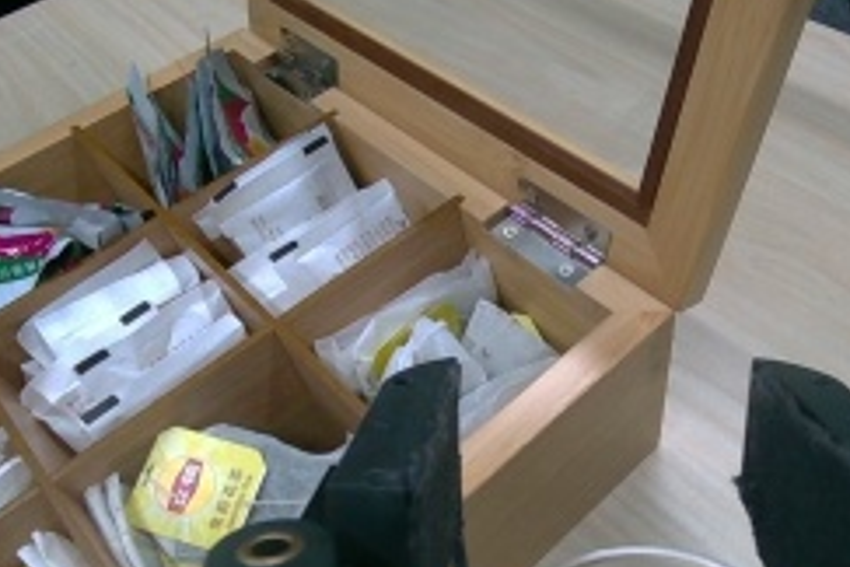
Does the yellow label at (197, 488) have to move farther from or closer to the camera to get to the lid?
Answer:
farther
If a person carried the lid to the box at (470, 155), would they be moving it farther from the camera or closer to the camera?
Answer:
closer
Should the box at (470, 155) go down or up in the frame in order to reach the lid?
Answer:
up
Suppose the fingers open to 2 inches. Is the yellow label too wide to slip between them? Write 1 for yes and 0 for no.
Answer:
0
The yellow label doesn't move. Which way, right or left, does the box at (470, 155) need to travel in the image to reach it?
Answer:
left
